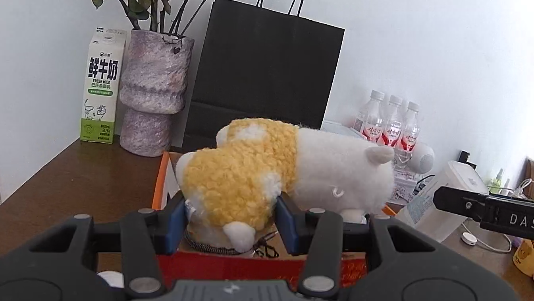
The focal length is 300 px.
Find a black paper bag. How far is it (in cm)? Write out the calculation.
Location: (265, 62)
Edges: (197, 72), (327, 102)
Apparent span = sqrt((327 - 197)^2 + (102 - 72)^2) = 133 px
Physical span ≈ 24.9 cm
Distance from the camera = focal length * physical span / apparent span = 300 * 24.9 / 133 = 56.2 cm
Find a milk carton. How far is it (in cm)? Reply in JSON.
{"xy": [106, 46], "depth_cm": 52.6}
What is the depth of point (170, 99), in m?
0.545
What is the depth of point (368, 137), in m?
0.627
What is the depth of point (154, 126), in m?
0.562
